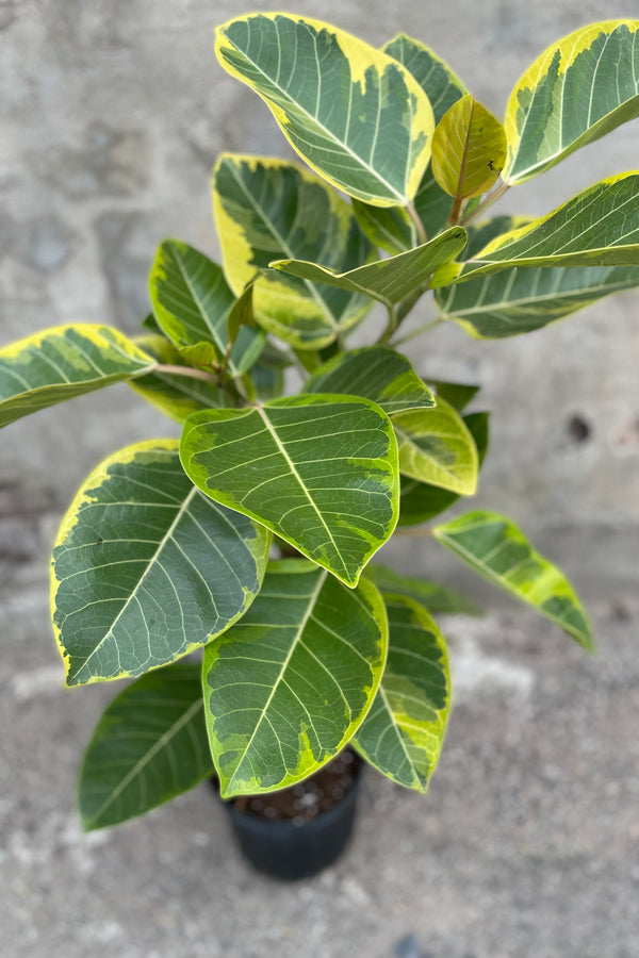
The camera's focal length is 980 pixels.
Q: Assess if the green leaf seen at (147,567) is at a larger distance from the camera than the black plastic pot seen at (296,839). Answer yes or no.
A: No.
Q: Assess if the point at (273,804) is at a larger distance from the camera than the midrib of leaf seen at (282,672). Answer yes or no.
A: Yes.
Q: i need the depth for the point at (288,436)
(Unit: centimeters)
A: About 66 cm.
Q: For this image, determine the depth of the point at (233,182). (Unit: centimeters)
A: About 78 cm.
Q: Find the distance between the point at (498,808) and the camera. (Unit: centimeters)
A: About 119 cm.
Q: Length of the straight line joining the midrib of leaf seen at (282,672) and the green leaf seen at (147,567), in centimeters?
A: About 12 cm.
